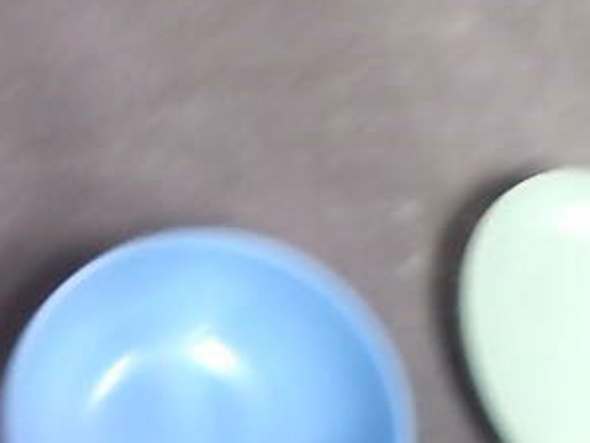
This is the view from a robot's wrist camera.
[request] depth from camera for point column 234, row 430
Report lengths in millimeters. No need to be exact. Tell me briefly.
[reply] About 358 millimetres.
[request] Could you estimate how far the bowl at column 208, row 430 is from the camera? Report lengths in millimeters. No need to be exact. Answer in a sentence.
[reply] I'd say 356 millimetres.
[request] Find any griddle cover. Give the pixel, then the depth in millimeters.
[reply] This photo doesn't show any griddle cover.
